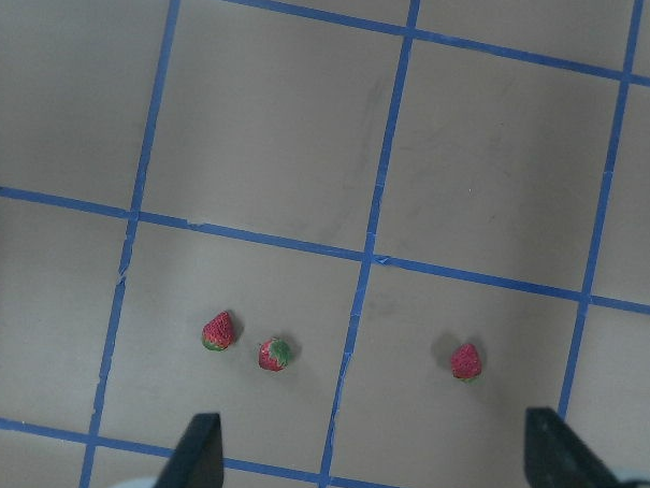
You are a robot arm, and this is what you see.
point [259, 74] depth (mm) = 513
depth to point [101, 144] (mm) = 511
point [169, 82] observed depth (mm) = 511
